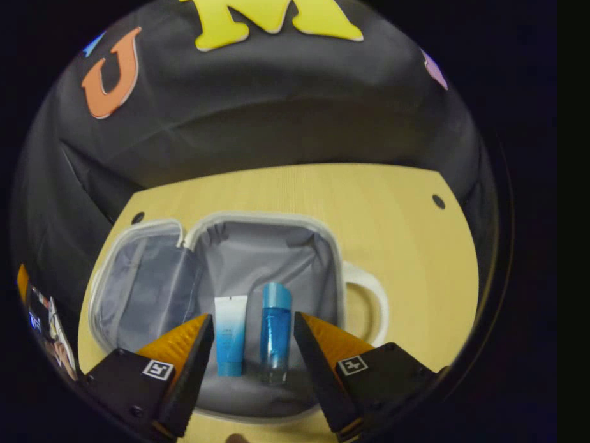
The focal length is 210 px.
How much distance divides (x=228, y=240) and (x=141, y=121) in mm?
509

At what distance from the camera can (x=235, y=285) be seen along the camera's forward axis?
29.0 centimetres

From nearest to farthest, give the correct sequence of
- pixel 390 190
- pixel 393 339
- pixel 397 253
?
pixel 393 339
pixel 397 253
pixel 390 190

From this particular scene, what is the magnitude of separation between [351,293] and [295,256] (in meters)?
0.109

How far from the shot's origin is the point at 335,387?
60mm

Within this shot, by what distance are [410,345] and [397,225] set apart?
245 millimetres

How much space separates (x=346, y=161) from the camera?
576 mm

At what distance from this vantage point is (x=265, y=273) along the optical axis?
0.302 m

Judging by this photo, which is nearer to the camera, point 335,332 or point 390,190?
point 335,332

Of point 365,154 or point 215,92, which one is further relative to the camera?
point 365,154

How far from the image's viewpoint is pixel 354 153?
55.5 centimetres

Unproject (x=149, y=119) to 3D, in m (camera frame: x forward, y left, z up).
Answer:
(0.426, 0.385, 0.354)

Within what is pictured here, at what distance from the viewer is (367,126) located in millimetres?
485

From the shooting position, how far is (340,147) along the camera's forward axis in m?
0.539

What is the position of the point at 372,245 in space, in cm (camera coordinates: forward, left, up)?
(35.0, -13.8, -4.3)

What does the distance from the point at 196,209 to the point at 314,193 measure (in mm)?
274

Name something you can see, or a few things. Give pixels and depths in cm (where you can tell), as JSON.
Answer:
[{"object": "small grey suitcase", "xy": [264, 249], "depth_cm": 32.0}, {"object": "white-and-blue tube", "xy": [230, 336]}, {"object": "blue bottle", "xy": [276, 339]}, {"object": "table", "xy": [354, 204], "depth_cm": 41.4}]

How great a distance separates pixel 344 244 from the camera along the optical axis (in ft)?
1.172
